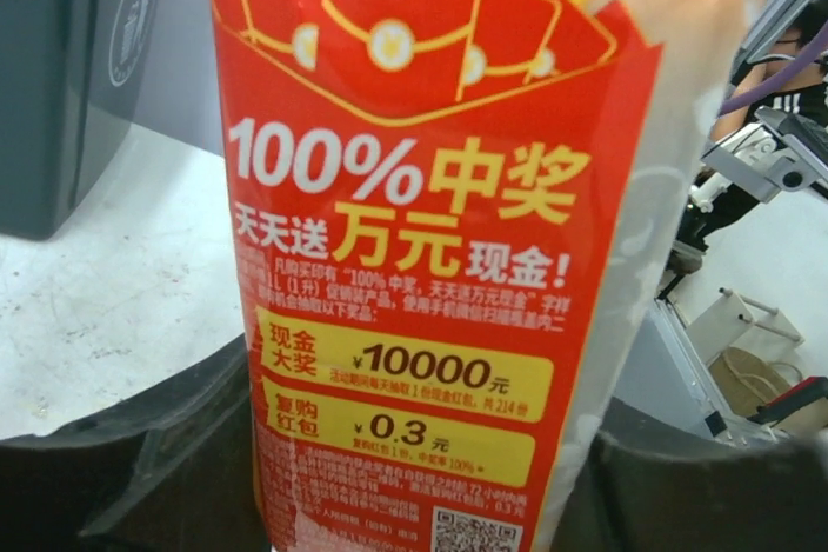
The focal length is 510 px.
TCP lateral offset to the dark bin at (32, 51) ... Left 272 millimeters.
